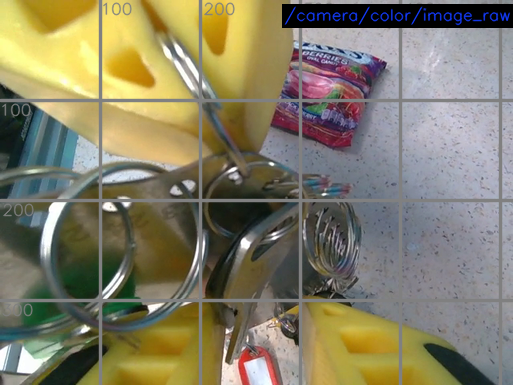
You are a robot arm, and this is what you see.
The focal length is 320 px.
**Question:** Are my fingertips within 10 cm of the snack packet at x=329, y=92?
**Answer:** No.

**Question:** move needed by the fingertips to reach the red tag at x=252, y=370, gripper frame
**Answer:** 0.5 cm to the left, 11.8 cm down and 6.2 cm forward from the fingertips.

